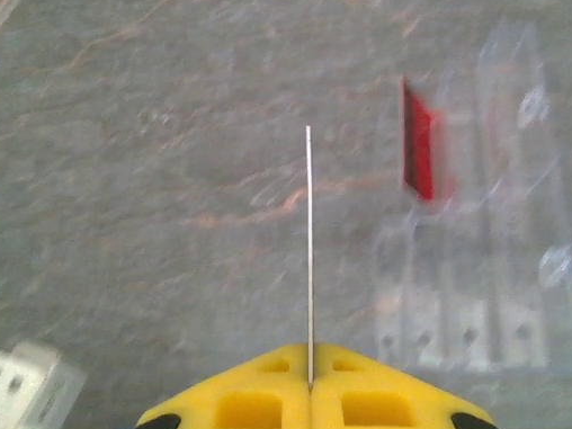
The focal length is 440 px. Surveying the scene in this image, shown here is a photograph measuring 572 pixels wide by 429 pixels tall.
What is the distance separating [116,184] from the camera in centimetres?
41.9

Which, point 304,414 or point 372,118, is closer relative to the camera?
point 304,414

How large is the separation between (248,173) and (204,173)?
1.64 inches

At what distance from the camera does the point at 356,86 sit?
1.282 ft

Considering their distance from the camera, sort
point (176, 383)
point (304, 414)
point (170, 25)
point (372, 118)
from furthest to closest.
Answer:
point (170, 25) > point (372, 118) > point (176, 383) > point (304, 414)

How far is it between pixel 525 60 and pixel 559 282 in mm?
192

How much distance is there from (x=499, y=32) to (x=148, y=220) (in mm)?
353

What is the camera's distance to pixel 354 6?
430 mm

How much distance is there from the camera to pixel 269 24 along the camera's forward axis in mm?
450

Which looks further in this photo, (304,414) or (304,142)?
(304,142)

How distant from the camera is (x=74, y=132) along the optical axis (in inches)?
18.13

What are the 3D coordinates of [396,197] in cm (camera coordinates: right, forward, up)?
(8.7, 34.0, 1.3)

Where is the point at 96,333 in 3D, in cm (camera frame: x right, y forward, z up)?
(-15.1, 36.4, -9.5)

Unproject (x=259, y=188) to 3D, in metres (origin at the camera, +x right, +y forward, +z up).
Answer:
(-0.022, 0.376, 0.022)

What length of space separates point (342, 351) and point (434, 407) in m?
0.023

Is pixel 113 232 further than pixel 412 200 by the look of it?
Yes

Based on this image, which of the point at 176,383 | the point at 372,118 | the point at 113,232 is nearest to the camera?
the point at 176,383

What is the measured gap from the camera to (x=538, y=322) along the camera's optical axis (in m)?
0.280

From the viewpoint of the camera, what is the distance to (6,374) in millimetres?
231

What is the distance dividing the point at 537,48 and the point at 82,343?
1.477 feet

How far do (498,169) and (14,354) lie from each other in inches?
13.14

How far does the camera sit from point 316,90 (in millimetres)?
401

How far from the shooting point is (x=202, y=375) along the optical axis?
0.328 metres
